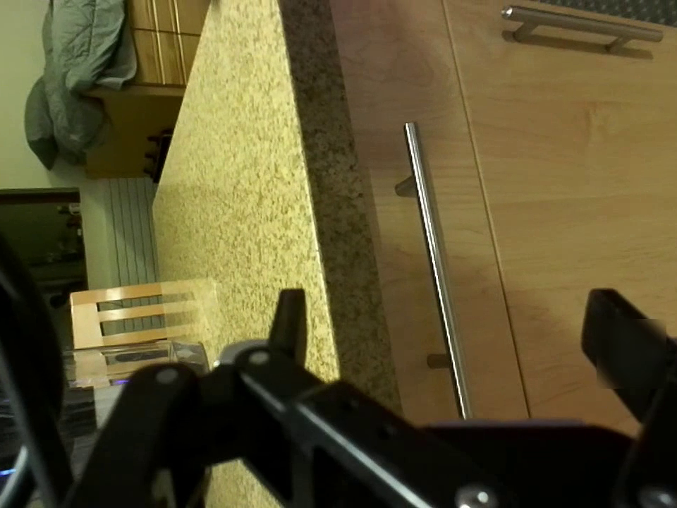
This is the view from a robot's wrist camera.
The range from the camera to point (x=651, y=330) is 5.0 in.
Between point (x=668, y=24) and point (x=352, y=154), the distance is 37.6 in.
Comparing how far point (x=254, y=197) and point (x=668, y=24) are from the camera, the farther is point (x=668, y=24).
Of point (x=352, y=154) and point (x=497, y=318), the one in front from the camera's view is point (x=352, y=154).
